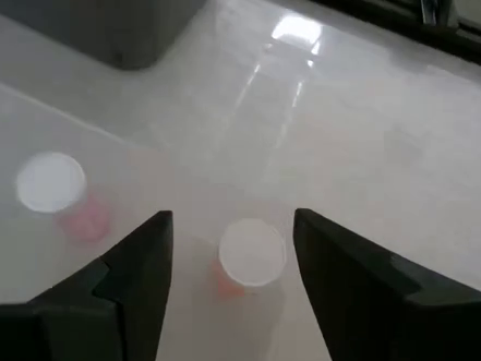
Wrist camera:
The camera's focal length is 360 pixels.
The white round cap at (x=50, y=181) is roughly 2.8 cm across.
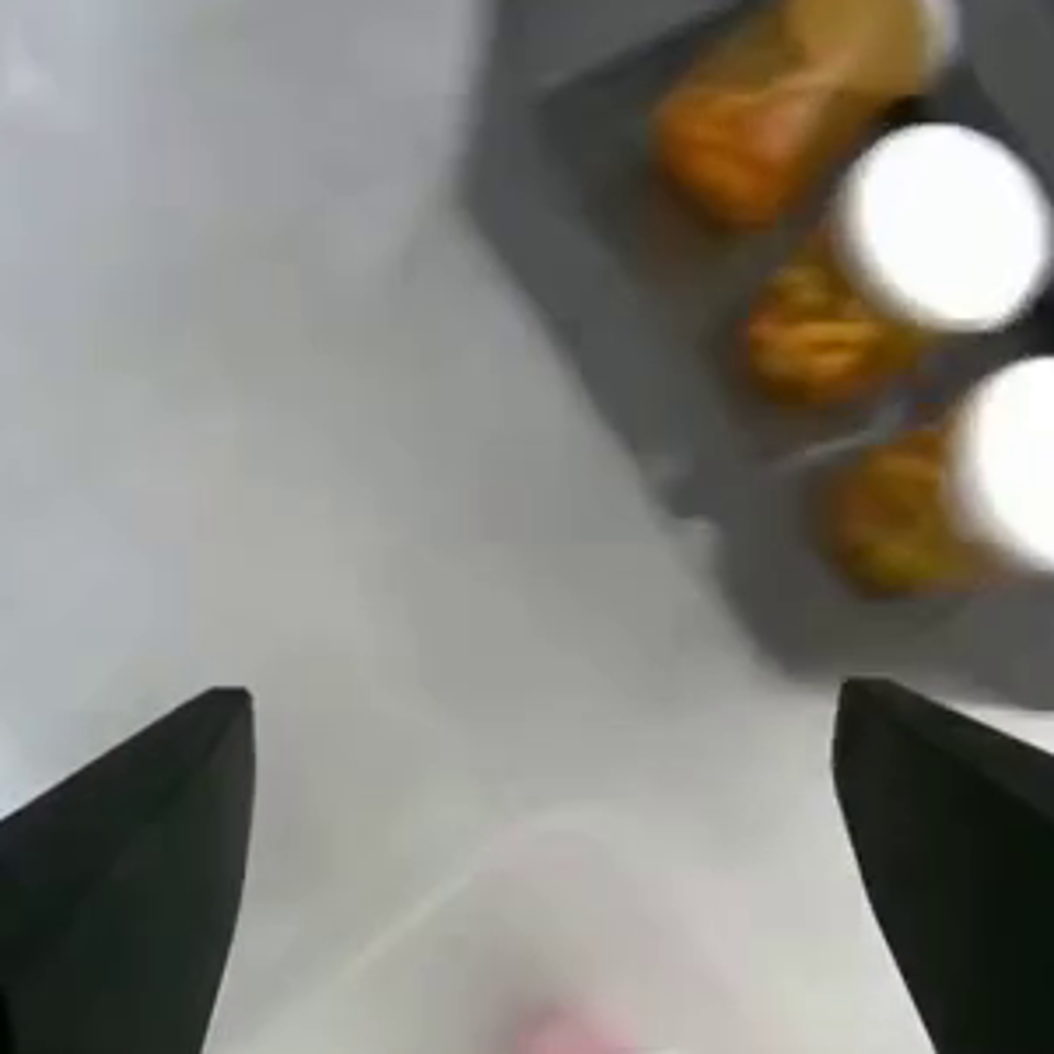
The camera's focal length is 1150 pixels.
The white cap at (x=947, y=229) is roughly 4.7 cm across.
